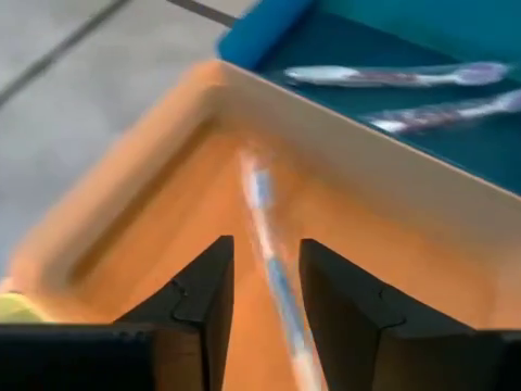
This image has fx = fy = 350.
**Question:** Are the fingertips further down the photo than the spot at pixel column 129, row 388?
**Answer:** No

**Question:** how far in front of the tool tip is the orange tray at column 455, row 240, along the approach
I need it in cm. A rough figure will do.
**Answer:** Around 11 cm

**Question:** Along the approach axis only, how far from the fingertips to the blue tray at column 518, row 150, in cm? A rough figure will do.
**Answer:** Around 17 cm

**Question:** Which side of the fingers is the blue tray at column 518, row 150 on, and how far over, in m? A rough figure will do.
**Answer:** Right: 0.21 m

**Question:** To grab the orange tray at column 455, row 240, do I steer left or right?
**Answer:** Right

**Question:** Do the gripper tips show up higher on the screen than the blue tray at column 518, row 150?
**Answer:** No

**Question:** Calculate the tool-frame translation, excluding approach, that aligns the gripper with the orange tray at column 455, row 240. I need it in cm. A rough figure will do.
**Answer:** Right: 13 cm; down: 5 cm

